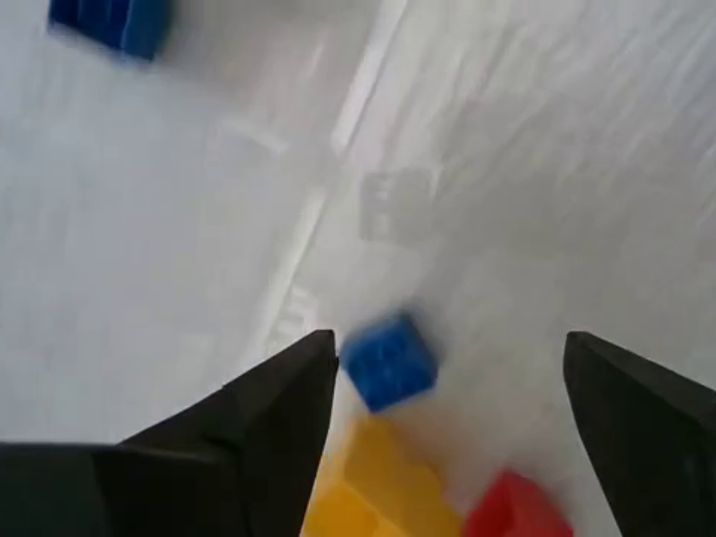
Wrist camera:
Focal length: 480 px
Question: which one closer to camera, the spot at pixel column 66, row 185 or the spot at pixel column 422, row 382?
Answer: Closer: the spot at pixel column 422, row 382

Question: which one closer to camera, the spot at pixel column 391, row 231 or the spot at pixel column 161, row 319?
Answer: Closer: the spot at pixel column 391, row 231

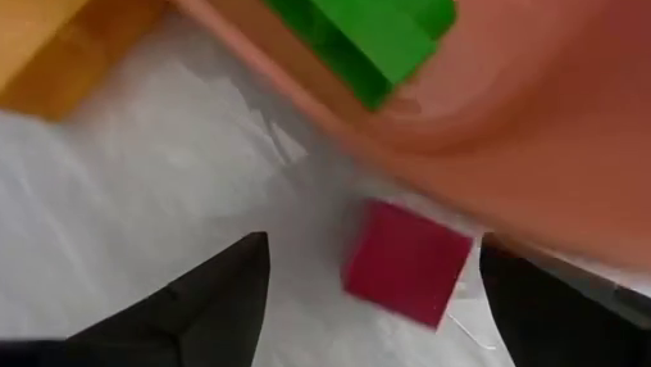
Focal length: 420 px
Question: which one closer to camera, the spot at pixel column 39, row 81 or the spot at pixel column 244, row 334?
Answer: Closer: the spot at pixel column 244, row 334

